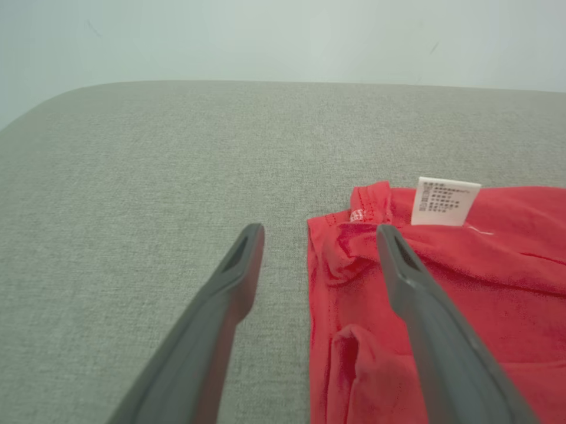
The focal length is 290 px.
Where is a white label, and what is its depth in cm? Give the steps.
Pixel: (444, 202)
Edges: (413, 200), (470, 207)
Size in the image = √((470 − 413)² + (207 − 200)²) = 57 px
Real size ≈ 2.9 cm
Depth = focal length × real size / size in the image = 290 × 2.9 / 57 = 14.8 cm
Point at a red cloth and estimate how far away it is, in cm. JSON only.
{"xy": [522, 305], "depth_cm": 14.6}
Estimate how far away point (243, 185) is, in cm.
20.6
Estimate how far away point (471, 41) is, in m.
0.48
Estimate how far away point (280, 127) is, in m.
0.26
